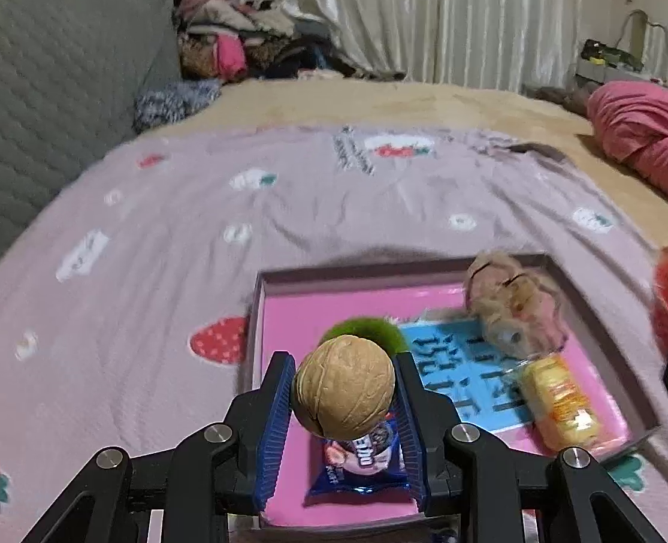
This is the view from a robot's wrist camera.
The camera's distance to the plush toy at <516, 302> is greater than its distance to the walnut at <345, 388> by 19.5 cm.
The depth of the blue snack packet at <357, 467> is 19.8 cm.
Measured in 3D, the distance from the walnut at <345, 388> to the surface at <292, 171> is 50.3 cm.
